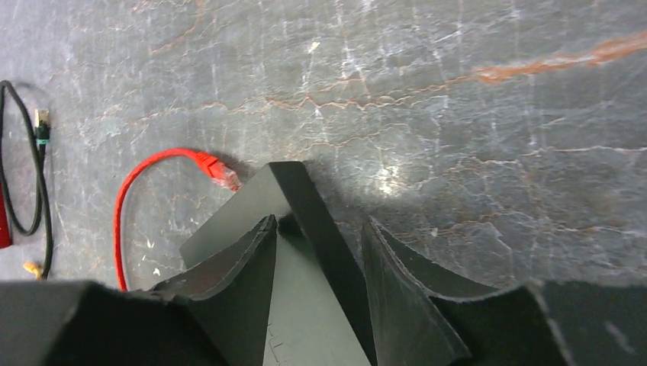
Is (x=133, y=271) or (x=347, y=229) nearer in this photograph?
(x=347, y=229)

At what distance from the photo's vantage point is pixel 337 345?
140mm

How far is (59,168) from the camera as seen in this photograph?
1.312ft

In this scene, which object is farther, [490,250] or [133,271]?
[133,271]

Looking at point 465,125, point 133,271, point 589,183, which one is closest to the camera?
point 589,183

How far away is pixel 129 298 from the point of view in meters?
0.039

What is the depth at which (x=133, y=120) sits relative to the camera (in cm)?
28.1

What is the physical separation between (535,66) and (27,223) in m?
0.663

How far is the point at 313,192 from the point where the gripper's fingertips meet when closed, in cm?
2.3

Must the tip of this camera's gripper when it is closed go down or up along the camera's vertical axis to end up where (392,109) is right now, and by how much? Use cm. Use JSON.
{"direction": "up", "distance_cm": 5.0}

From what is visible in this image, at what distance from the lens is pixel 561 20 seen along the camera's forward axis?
10.8 centimetres

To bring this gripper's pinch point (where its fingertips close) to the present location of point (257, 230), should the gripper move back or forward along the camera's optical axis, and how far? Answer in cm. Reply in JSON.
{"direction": "back", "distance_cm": 3.0}

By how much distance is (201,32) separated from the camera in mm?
218

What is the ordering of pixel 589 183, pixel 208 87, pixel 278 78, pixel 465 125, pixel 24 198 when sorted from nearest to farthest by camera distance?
pixel 589 183, pixel 465 125, pixel 278 78, pixel 208 87, pixel 24 198

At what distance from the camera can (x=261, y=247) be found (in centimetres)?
10.7

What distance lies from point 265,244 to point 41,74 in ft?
1.543

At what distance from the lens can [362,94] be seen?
15.2 cm

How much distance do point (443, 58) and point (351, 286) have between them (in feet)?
0.341

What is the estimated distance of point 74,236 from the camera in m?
0.387

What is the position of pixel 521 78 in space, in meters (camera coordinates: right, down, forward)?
(0.070, -0.037, 0.115)

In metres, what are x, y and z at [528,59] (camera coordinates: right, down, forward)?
(0.072, -0.044, 0.114)

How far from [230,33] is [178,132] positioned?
0.083m

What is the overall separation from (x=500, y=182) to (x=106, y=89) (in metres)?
0.338

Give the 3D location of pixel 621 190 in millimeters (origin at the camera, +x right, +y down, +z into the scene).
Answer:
(94, 2, 102)

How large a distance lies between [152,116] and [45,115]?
0.246 m

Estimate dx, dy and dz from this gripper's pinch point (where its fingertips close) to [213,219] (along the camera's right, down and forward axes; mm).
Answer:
(-60, 3, 34)

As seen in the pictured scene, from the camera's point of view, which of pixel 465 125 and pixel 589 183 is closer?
pixel 589 183
